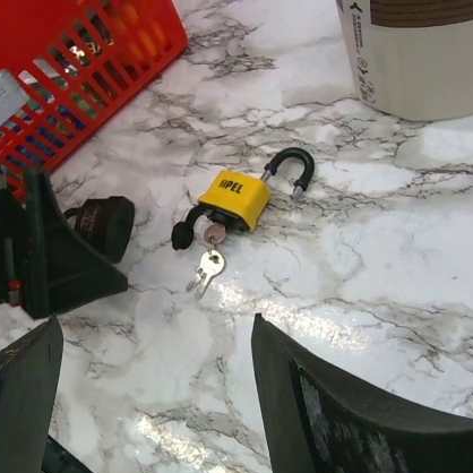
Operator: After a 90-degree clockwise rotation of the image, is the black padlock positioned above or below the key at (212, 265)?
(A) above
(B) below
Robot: A
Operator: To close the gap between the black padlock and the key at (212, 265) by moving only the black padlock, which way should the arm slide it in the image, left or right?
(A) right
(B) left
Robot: A
